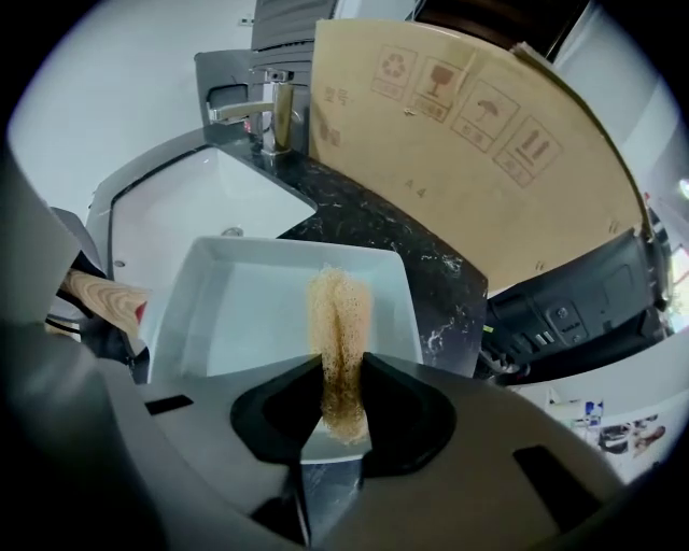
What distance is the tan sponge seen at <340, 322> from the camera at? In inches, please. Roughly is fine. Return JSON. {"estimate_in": 4}
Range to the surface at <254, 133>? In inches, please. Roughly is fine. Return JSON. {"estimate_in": 14}
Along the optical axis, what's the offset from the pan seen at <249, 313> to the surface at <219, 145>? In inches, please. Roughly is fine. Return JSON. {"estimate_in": 6}
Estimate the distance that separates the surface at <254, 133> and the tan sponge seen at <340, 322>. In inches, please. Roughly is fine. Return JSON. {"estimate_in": 23}
